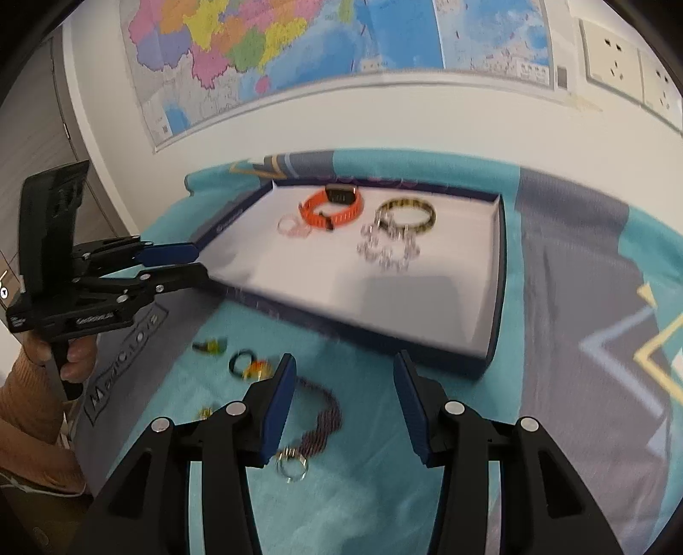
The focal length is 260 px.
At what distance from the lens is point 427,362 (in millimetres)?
143

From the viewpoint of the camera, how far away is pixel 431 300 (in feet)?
0.604

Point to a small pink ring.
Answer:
(293, 225)

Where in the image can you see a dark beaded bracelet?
[325,421]

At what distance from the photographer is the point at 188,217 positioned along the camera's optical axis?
408mm

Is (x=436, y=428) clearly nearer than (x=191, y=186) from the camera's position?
Yes

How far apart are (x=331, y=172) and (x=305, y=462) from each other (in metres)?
0.357

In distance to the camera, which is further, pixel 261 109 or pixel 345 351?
pixel 261 109

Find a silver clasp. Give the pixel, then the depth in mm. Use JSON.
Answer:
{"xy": [293, 463], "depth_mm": 125}

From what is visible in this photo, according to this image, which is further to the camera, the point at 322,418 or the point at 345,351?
the point at 345,351

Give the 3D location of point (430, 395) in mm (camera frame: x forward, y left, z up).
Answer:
(84, -31, -36)

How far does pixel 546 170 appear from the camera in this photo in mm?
220

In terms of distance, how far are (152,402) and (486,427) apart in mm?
234

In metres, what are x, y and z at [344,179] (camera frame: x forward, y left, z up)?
(0.288, -0.001, 0.136)

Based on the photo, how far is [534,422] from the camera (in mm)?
60

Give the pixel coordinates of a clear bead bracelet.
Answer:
(386,252)

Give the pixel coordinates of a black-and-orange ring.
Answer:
(250, 367)

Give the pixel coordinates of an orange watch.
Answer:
(335,207)

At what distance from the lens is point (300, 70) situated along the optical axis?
269mm

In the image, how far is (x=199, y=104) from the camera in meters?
0.373

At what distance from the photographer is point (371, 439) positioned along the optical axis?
129 millimetres

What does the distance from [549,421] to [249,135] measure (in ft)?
1.793

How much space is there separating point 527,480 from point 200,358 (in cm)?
22.0
